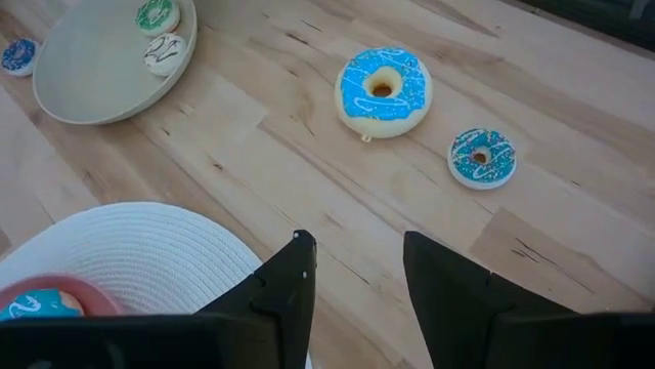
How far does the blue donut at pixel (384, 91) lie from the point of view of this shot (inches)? 11.5 in.
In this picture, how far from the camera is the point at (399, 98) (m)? 0.266 m.
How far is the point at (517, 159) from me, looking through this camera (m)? 0.261 m.
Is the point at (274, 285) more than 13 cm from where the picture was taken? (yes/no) No.
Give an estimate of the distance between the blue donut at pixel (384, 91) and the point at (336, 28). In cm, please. 10.3 cm.
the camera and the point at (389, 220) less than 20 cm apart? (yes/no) No.
